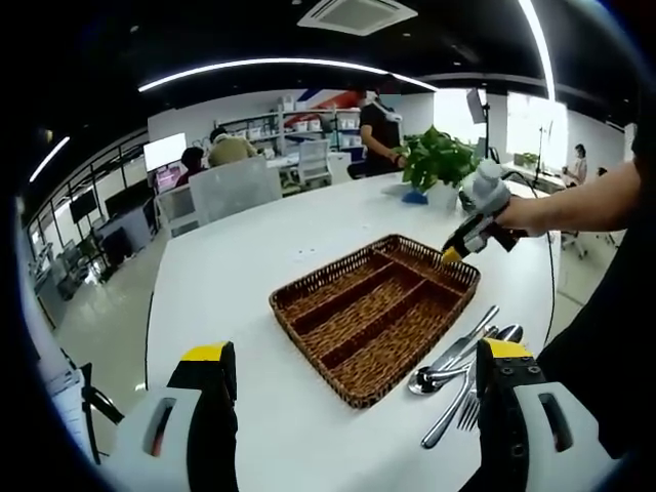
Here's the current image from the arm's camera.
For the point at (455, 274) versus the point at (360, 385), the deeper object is the point at (455, 274).
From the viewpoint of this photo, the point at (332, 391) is 26 cm away.
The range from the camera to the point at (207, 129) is 363 cm.
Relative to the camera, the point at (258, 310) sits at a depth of 41 cm.
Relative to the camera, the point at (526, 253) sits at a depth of 51 cm.
